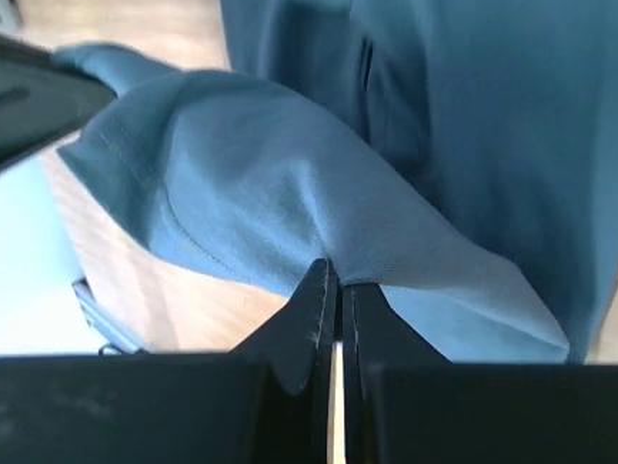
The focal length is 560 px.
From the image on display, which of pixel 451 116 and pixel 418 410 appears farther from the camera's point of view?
pixel 451 116

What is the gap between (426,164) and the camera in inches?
8.92

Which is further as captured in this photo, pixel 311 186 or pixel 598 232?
pixel 598 232

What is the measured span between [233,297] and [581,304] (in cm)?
31.1

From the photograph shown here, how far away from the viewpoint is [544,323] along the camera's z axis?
0.650 ft

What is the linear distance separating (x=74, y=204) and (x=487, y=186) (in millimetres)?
602

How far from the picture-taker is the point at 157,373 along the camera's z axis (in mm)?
35

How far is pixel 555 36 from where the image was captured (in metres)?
0.172

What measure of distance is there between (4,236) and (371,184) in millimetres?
796

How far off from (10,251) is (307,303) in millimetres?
835

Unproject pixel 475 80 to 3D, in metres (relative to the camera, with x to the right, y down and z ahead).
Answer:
(0.060, -0.054, 0.194)

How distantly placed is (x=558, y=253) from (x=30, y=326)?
2.862 feet

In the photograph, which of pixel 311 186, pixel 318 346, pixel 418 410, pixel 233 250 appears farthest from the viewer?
pixel 233 250

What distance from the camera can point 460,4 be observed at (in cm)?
18.8

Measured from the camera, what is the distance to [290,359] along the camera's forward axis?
82 mm

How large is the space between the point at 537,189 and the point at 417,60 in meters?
0.066

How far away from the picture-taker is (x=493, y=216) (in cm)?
21.1

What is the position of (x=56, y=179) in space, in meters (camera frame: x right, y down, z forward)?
(-0.310, -0.066, 0.707)

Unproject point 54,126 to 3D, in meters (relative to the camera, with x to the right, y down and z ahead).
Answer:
(-0.107, -0.045, 0.243)

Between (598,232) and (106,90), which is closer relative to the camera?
(598,232)

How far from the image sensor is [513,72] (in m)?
0.185

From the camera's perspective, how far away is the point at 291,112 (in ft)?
0.611

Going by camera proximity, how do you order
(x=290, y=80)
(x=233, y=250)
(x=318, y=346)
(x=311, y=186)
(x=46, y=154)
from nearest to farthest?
1. (x=318, y=346)
2. (x=311, y=186)
3. (x=233, y=250)
4. (x=290, y=80)
5. (x=46, y=154)
